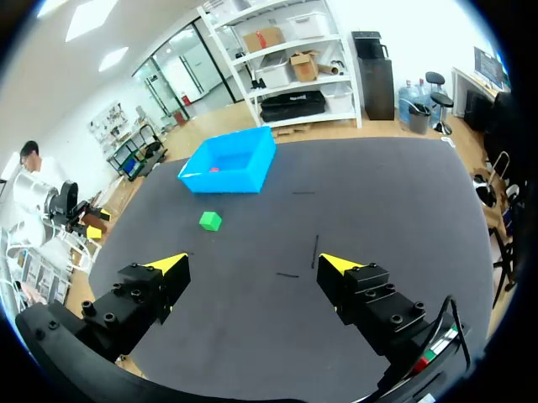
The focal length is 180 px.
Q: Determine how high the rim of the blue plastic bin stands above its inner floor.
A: 2.8 inches.
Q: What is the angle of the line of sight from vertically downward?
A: 43°.
